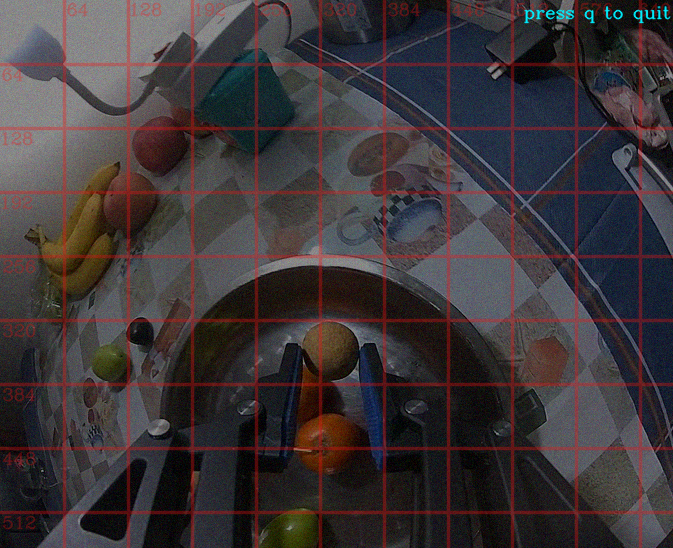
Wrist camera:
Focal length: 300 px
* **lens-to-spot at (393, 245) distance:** 19.6 centimetres
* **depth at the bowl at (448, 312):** 13.9 centimetres
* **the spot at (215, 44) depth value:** 17.0 centimetres
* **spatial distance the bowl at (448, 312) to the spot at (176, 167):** 36.1 centimetres
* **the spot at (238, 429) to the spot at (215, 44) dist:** 26.2 centimetres
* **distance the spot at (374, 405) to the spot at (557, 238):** 17.2 centimetres
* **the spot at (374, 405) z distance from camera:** 8.3 centimetres
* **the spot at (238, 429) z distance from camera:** 6.8 centimetres
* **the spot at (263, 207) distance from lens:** 24.4 centimetres
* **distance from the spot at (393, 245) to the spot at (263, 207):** 11.9 centimetres
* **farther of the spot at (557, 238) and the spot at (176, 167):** the spot at (176, 167)
